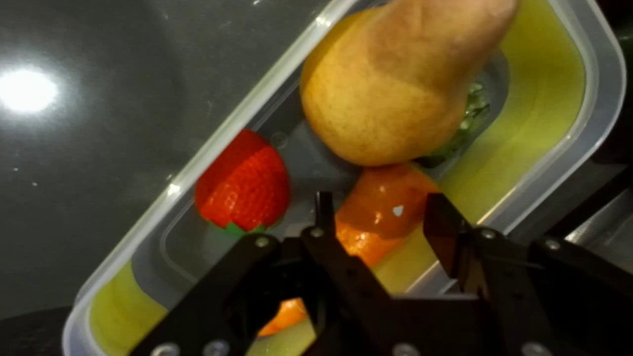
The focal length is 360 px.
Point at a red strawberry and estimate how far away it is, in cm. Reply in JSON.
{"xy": [243, 186], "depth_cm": 16.2}
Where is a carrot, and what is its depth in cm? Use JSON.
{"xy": [381, 211], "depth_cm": 17.2}
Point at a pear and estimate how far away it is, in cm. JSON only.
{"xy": [392, 67], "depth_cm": 12.8}
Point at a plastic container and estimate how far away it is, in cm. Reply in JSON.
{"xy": [552, 78], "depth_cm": 18.1}
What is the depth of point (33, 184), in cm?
18.5
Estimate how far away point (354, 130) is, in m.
0.145
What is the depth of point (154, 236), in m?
0.202
